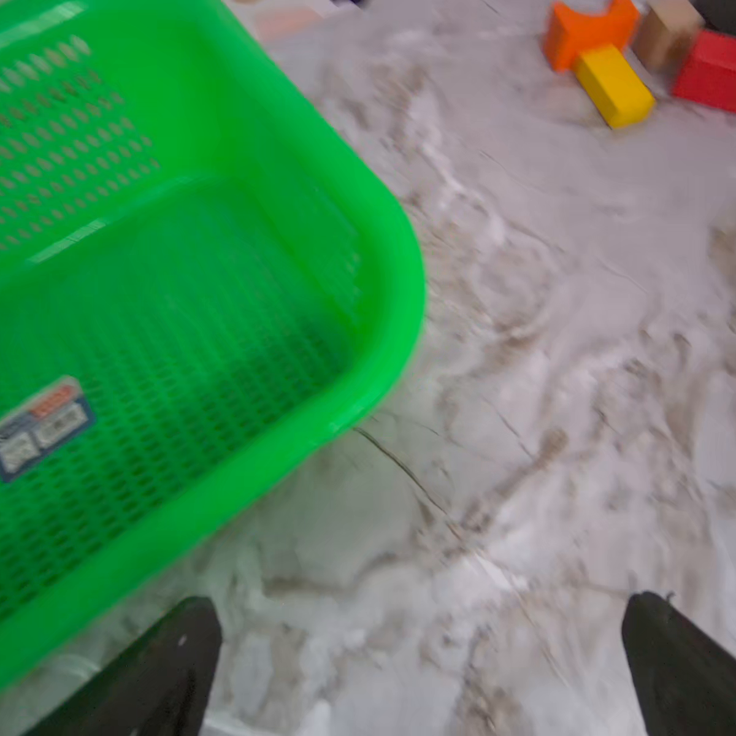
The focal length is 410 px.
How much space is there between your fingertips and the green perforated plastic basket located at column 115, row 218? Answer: 0.303 m from the fingertips.
